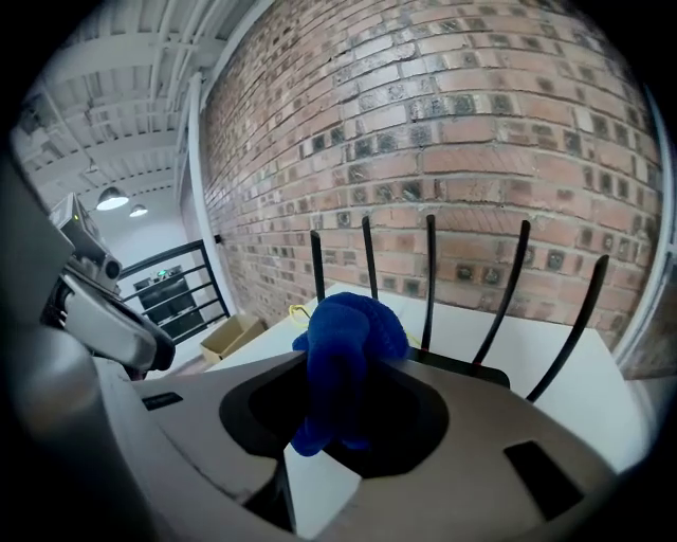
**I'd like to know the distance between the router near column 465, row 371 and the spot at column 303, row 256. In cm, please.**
about 61.6 cm

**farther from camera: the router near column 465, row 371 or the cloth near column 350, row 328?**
the router

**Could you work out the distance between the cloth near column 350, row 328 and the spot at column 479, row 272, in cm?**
about 37.9 cm

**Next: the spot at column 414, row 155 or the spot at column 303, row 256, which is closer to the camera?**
the spot at column 414, row 155

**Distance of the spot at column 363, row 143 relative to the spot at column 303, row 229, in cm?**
about 36.1 cm

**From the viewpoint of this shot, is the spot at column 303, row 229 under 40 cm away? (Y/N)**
N

